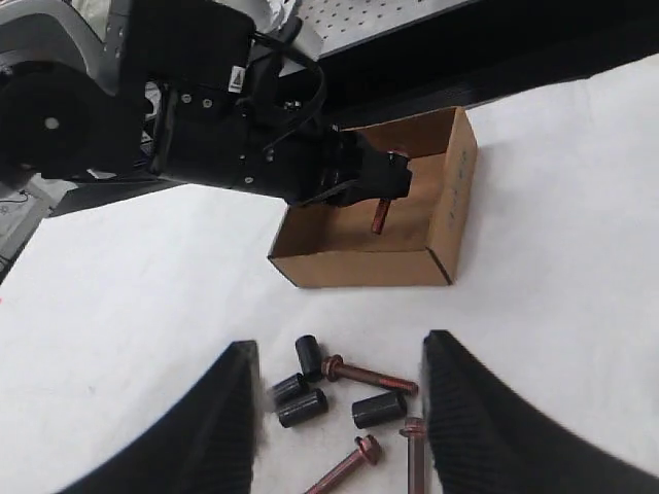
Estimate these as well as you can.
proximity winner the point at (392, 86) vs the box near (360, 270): The box near (360, 270)
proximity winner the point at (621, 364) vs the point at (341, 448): The point at (621, 364)
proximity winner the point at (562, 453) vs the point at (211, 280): The point at (562, 453)
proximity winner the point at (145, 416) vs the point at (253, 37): The point at (253, 37)
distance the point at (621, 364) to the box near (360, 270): 18.5 cm
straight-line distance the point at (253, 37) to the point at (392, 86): 32.3 cm
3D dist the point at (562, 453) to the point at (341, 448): 28.7 cm
